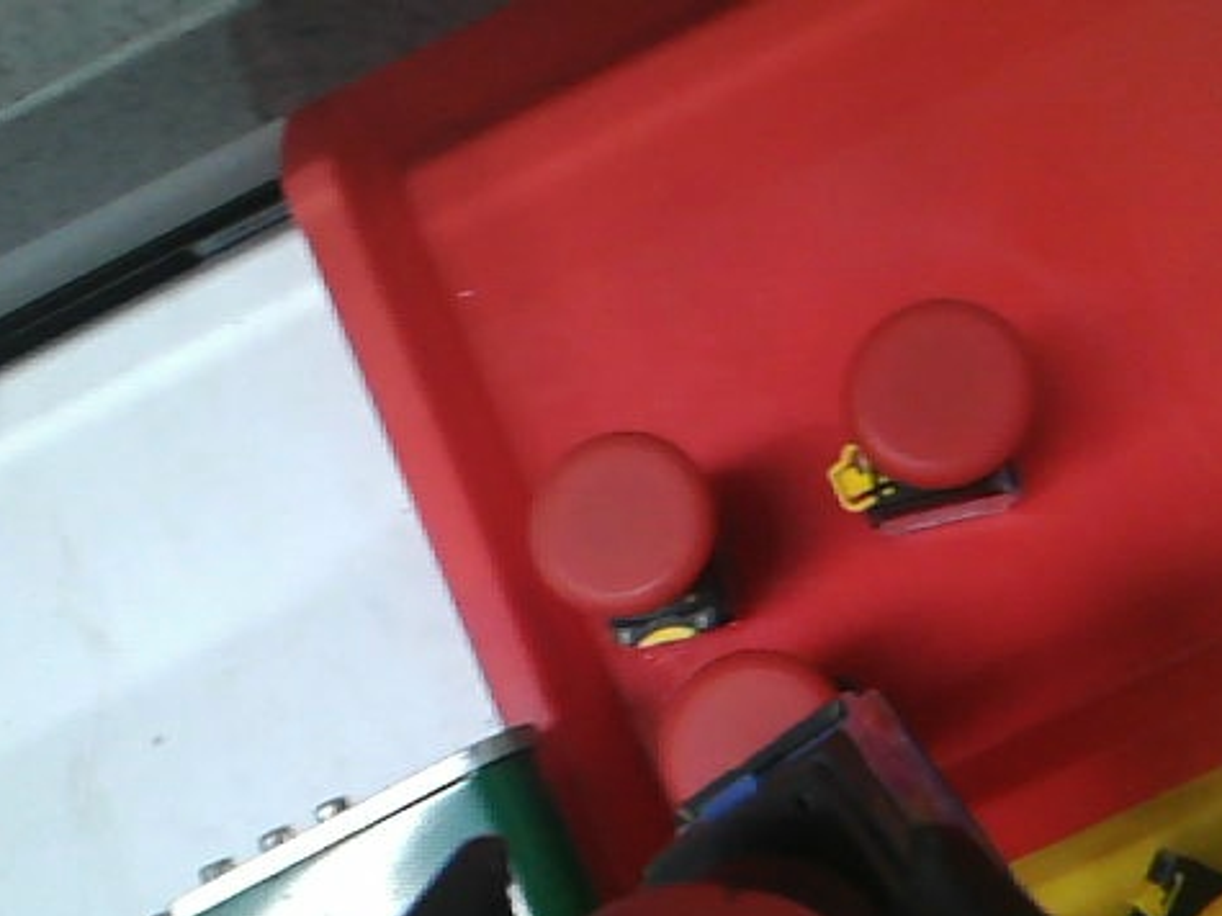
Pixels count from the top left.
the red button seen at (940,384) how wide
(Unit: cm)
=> 3.7 cm
